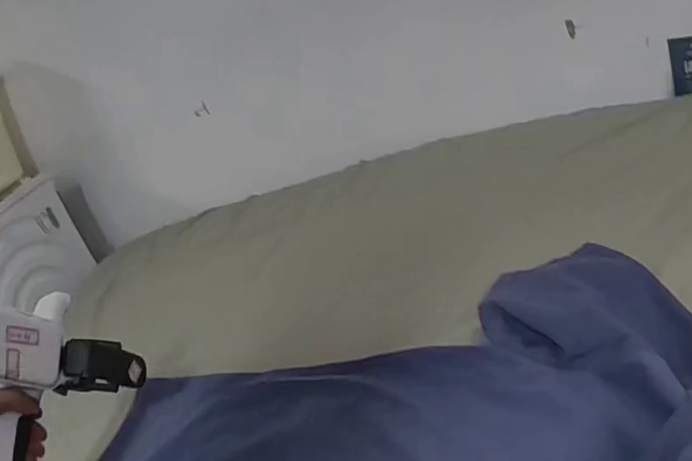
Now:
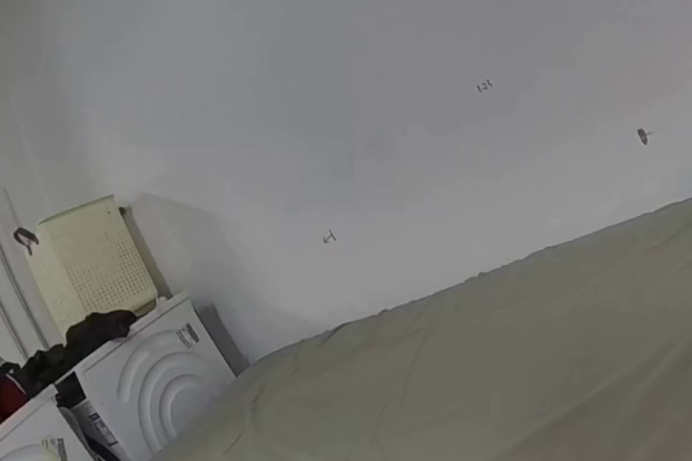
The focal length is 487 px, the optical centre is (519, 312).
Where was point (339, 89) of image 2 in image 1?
out of view
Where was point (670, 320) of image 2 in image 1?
[567, 250]
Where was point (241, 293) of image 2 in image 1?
[108, 172]
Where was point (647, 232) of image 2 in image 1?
[557, 137]
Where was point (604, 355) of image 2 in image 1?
[476, 284]
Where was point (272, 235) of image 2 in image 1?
[142, 107]
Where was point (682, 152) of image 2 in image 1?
[612, 55]
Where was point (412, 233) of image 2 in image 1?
[293, 111]
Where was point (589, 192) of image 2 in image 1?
[498, 83]
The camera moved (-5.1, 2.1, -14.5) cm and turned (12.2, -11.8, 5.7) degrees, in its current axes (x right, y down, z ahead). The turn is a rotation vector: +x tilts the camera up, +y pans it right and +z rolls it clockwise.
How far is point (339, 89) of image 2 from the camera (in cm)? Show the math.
Same point in image 1: out of view, so can't triangulate
Estimated depth ≈ 126.0 cm
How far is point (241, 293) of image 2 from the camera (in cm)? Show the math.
Same point in image 1: (108, 172)
Lens distortion: too large to triangulate
Estimated depth ≈ 159.7 cm
